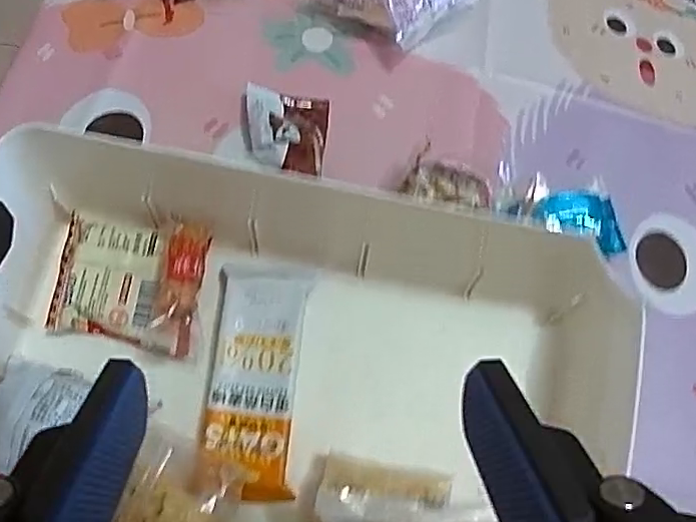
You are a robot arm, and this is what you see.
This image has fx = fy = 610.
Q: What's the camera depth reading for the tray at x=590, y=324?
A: 27.8 cm or so.
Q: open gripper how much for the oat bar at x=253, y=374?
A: Just about 4.4 cm.
